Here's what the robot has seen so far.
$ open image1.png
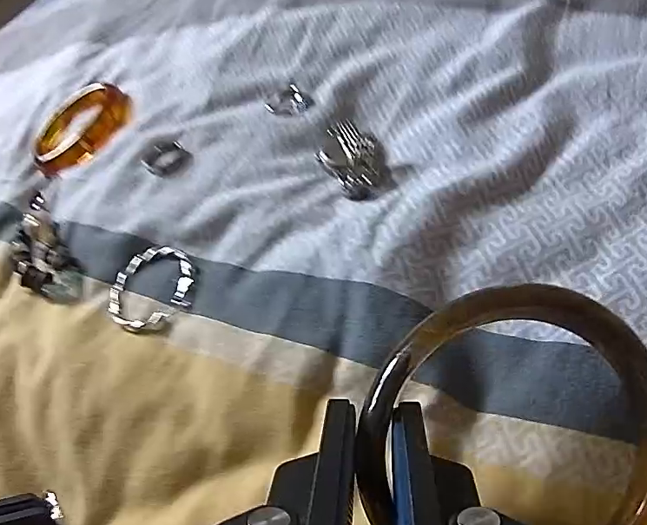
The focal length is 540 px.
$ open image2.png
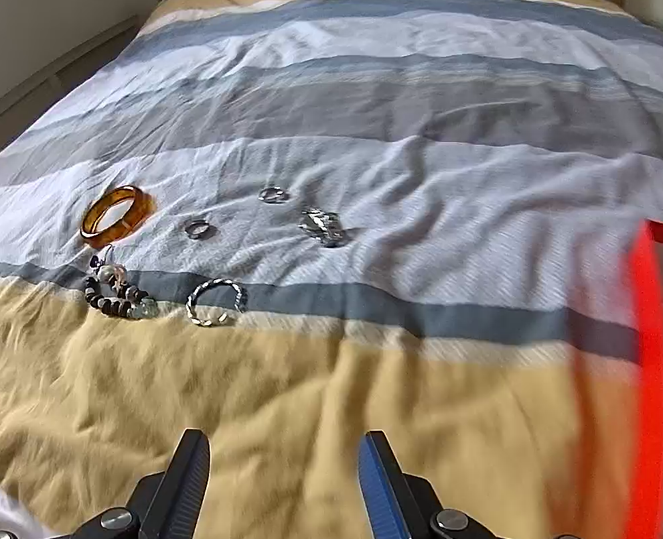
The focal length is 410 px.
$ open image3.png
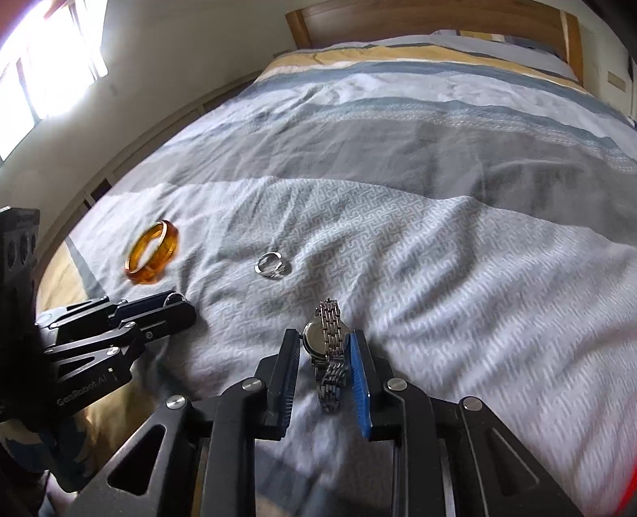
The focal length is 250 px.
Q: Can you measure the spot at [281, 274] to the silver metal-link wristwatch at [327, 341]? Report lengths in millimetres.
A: 56 mm.
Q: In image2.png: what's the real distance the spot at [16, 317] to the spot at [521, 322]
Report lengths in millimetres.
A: 378 mm.
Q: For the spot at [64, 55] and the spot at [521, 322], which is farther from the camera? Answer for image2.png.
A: The spot at [64, 55].
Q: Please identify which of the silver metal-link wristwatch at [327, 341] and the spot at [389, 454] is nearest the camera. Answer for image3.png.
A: The spot at [389, 454].
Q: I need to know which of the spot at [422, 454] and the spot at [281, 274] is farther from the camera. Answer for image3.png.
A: The spot at [281, 274].
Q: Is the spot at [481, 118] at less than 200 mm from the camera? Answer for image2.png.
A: No.
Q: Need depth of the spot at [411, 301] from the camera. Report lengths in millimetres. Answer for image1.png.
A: 162 mm.
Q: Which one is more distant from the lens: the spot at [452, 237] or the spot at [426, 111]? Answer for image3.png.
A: The spot at [426, 111].
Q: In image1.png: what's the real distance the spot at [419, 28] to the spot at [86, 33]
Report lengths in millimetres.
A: 382 mm.
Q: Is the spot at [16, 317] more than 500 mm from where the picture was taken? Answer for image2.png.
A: No.
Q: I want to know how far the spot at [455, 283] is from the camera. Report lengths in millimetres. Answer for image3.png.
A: 117 mm.
